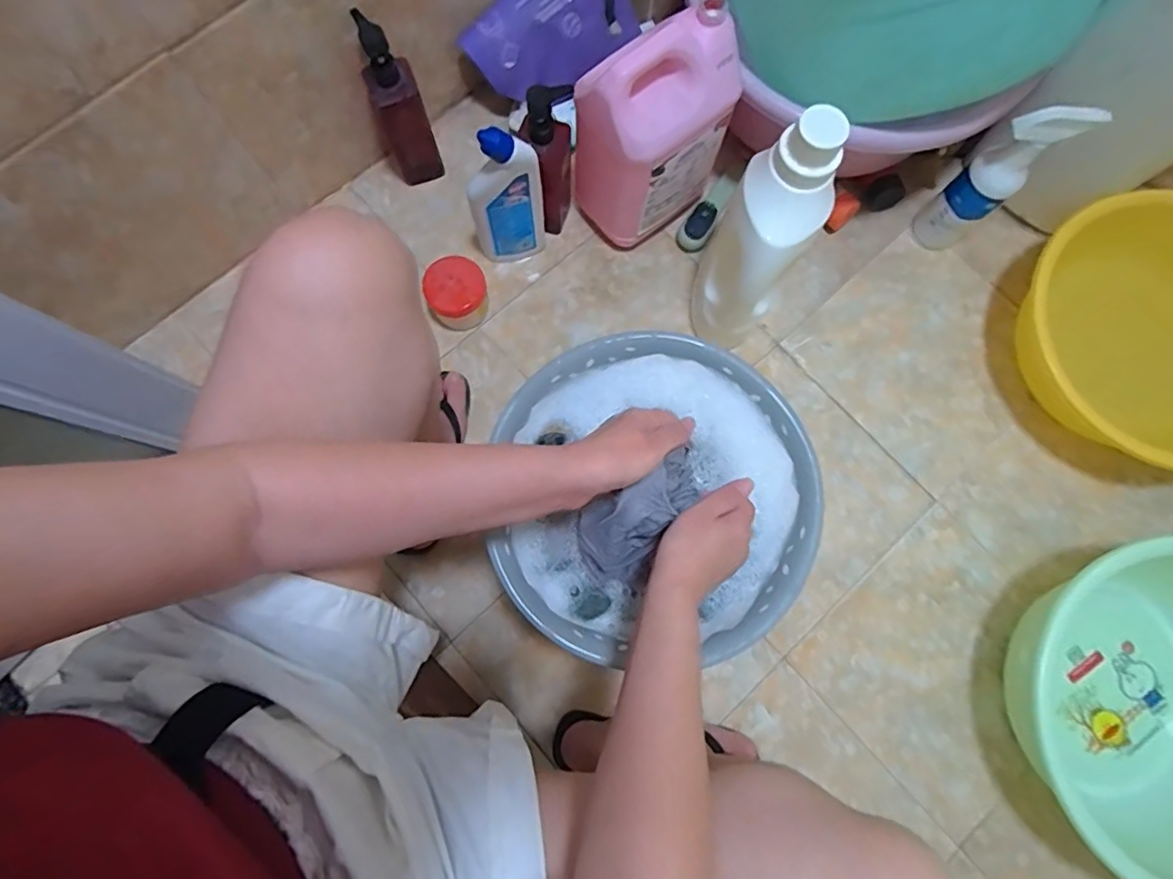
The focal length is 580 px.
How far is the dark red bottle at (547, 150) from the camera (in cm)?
65.5
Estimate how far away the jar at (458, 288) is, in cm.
69.7
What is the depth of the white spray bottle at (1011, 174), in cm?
65.8
